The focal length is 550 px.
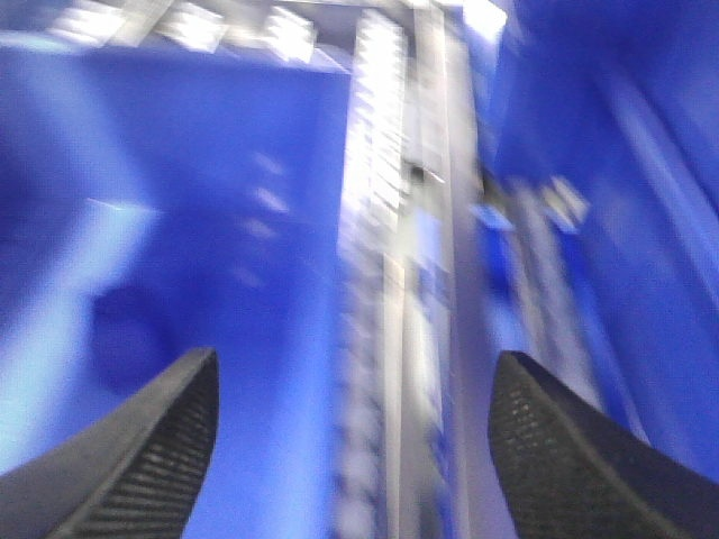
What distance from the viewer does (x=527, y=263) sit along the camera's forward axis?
0.563 metres

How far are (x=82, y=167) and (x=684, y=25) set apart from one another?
0.530m

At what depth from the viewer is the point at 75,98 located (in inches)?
19.48

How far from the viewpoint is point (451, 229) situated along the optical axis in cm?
52.1

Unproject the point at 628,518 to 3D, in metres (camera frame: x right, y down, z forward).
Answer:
(0.033, 0.033, 0.068)

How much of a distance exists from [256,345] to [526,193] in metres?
0.347

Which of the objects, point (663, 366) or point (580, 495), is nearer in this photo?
point (580, 495)

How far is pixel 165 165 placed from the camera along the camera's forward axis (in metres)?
0.544

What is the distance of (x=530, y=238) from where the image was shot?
0.580 metres

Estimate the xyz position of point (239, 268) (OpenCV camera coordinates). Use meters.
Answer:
(-0.110, 0.016, 0.515)

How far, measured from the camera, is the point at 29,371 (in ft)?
1.415

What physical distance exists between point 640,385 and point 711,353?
93 mm

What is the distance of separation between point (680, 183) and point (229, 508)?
355 mm

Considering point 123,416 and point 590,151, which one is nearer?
point 123,416

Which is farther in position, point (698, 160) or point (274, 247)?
point (274, 247)

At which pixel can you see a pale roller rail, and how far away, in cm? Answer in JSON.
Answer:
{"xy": [376, 224], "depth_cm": 54.0}

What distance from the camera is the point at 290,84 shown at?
0.478m

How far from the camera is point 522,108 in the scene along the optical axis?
0.556 meters
